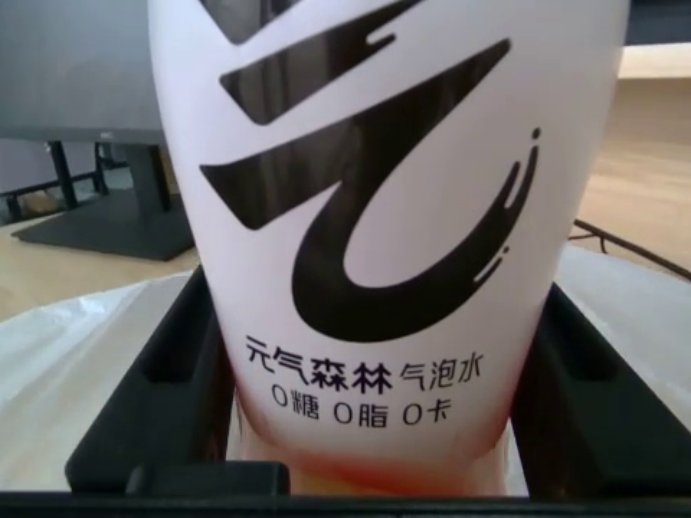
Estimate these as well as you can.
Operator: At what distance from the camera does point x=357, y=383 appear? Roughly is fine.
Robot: Approx. 0.08 m.
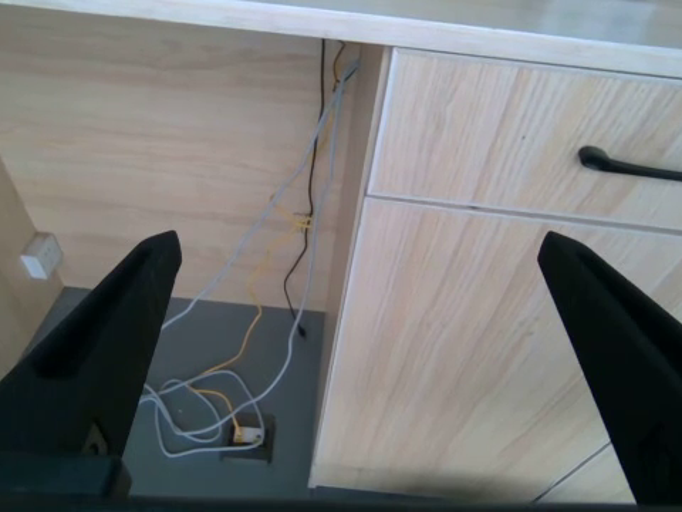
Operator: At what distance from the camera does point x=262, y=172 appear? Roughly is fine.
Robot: Approx. 0.96 m.
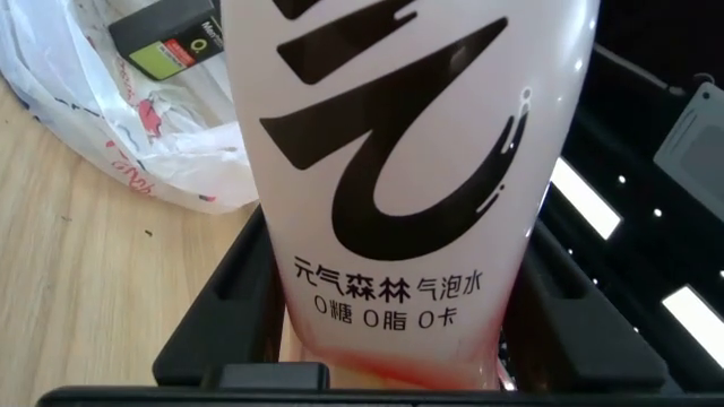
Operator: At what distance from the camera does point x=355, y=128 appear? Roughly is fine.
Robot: Approx. 0.06 m.
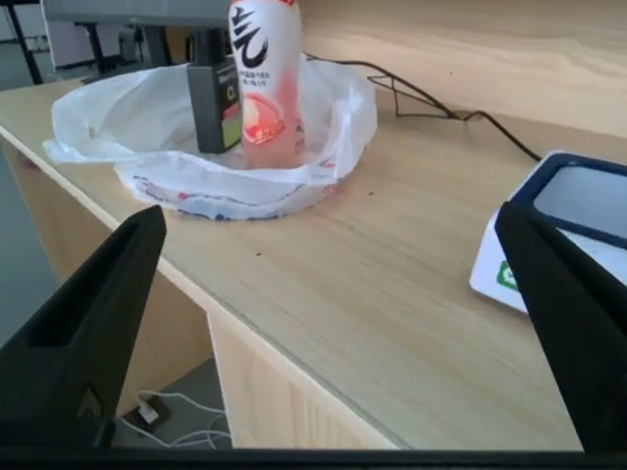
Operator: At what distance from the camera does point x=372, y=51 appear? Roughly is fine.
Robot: Approx. 0.68 m.
